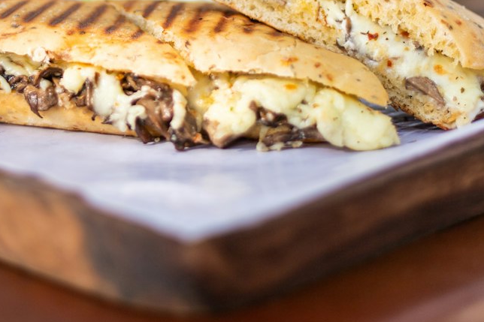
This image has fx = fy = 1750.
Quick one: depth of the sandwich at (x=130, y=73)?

58.3 cm

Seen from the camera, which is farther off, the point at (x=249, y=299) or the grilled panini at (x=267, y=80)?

the grilled panini at (x=267, y=80)

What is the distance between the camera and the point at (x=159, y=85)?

57.5 cm

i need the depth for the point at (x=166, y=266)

48.2 cm

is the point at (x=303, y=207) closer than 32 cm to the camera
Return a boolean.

false

